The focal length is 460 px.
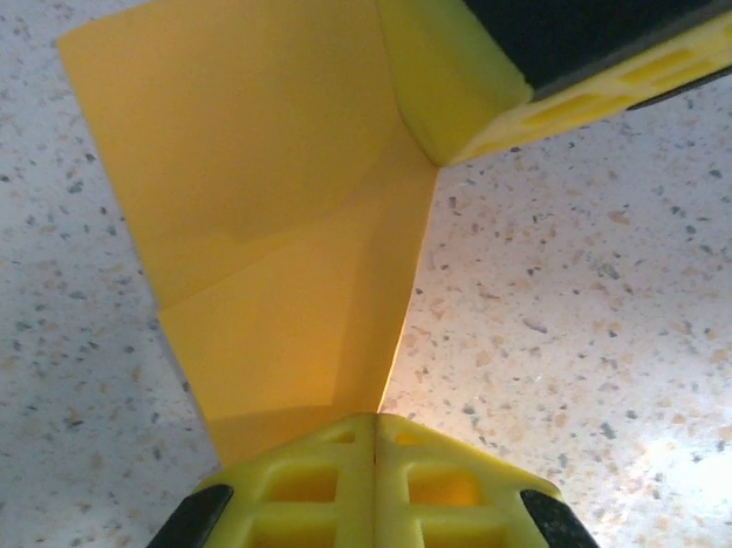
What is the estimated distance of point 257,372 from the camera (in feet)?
0.373

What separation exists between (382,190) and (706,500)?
110 millimetres

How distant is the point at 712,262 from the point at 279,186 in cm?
12.2

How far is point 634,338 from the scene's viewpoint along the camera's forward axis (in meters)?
0.117

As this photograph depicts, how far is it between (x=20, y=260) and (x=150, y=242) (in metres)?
0.035

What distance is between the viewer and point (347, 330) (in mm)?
118

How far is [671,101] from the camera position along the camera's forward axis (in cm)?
13.9

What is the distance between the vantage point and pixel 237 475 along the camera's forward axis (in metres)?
0.067

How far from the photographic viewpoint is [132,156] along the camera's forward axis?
132mm

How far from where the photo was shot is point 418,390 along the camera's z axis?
0.371 feet

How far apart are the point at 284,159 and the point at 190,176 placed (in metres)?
0.027

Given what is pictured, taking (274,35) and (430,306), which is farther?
(274,35)

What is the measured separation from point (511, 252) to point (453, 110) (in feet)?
0.230

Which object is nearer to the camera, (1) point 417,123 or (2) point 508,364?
(1) point 417,123

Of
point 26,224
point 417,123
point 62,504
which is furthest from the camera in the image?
point 26,224

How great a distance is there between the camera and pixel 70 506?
10.5cm

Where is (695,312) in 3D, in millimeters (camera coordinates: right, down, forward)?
(87, 10, 119)

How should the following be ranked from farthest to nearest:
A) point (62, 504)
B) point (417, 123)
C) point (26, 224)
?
point (26, 224) > point (62, 504) > point (417, 123)

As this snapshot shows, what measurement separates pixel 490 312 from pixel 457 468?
5.6 cm

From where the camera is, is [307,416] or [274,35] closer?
[307,416]

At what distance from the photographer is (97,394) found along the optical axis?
113 millimetres

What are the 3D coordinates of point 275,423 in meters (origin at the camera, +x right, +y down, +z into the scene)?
(-0.022, 0.036, 0.110)

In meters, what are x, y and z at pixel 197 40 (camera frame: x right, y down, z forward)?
(-0.054, -0.074, 0.144)
